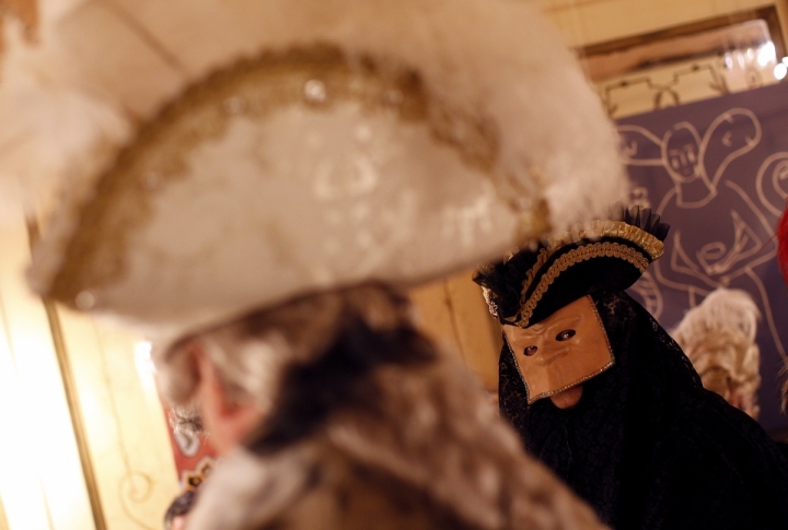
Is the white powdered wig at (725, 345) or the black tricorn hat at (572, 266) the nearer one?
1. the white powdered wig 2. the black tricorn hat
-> 2. the black tricorn hat
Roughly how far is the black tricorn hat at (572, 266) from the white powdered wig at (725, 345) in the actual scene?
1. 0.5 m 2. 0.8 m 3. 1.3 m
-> 2. 0.8 m
